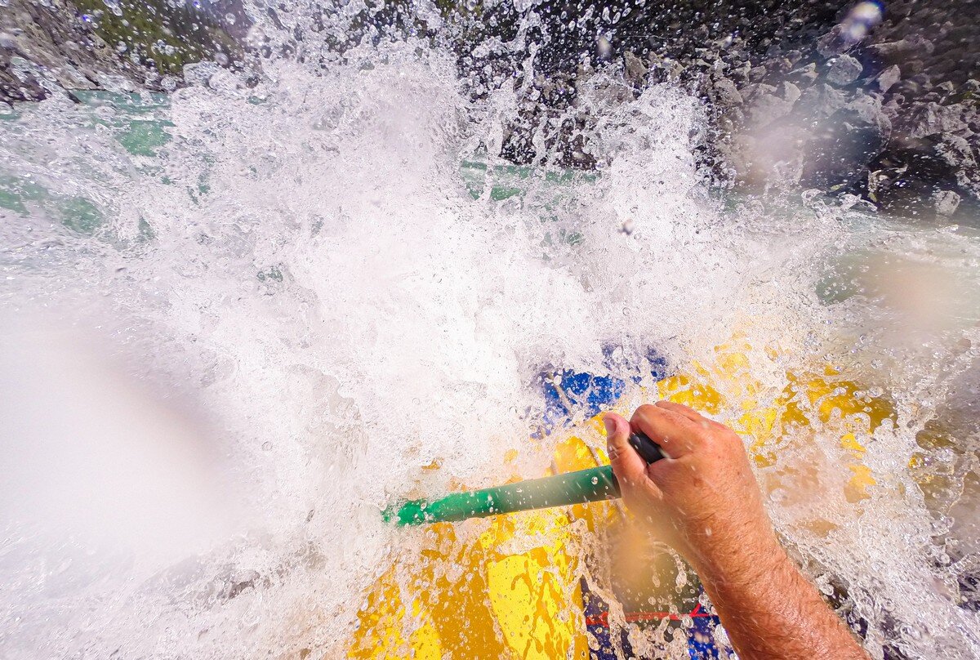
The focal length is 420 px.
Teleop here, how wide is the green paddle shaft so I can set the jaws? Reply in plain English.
Roughly 2.6 cm.
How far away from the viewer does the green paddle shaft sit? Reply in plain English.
About 38.4 cm.
